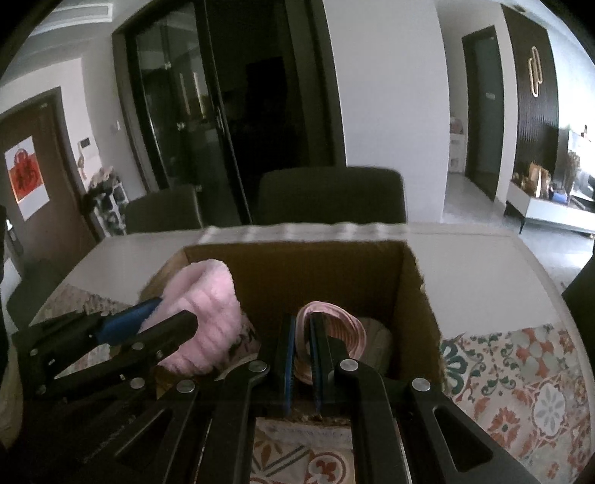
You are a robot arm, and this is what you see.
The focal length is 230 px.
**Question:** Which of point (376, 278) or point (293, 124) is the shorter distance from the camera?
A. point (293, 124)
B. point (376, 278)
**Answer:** B. point (376, 278)

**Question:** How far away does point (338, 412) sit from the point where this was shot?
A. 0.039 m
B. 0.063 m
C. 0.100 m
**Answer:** B. 0.063 m

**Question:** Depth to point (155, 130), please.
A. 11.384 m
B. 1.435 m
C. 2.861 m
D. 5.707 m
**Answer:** B. 1.435 m

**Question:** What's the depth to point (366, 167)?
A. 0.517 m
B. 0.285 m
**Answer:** A. 0.517 m

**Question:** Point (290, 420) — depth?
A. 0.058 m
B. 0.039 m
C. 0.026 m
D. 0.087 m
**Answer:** D. 0.087 m

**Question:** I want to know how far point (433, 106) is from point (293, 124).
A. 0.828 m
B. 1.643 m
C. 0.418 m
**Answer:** A. 0.828 m

